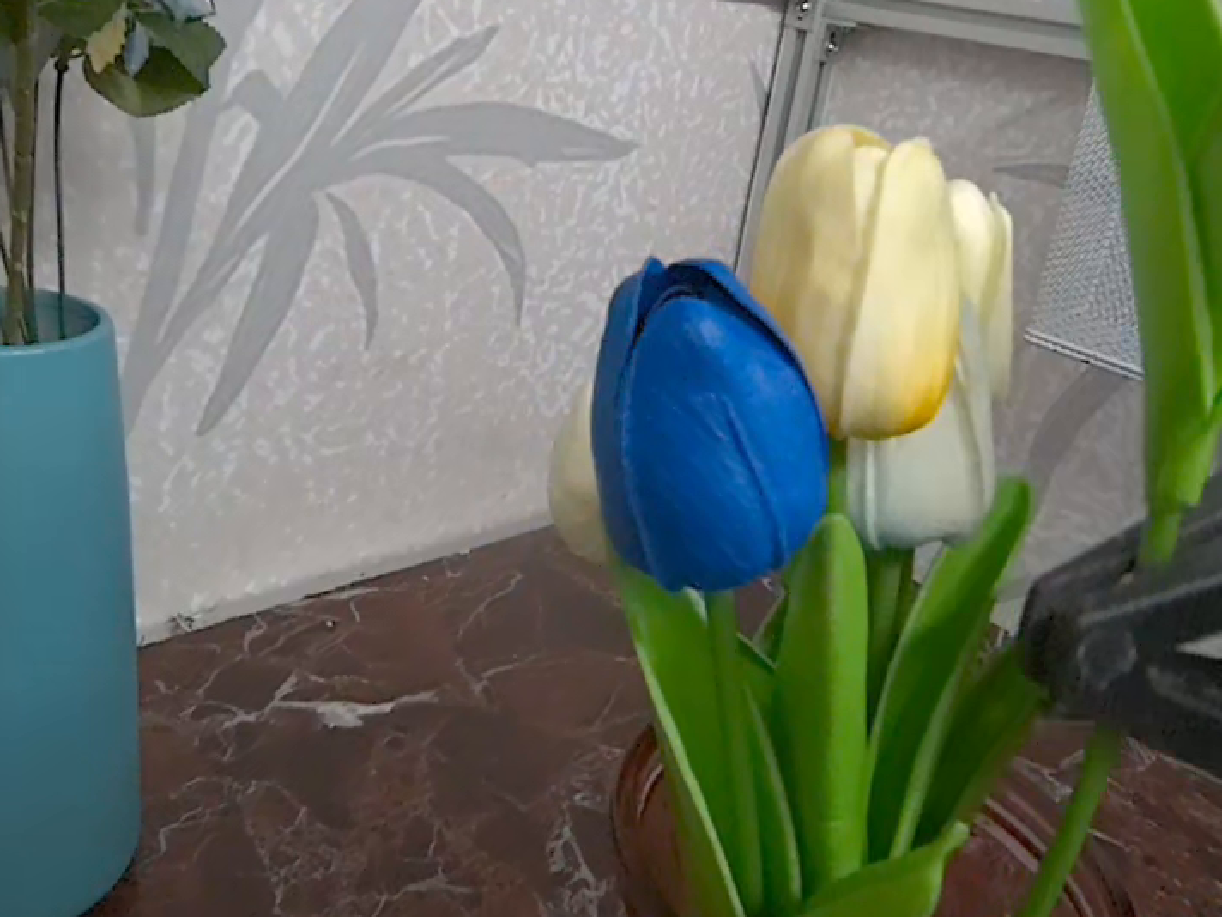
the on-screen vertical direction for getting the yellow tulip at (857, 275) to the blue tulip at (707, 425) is down
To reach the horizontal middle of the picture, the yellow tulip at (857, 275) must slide left.
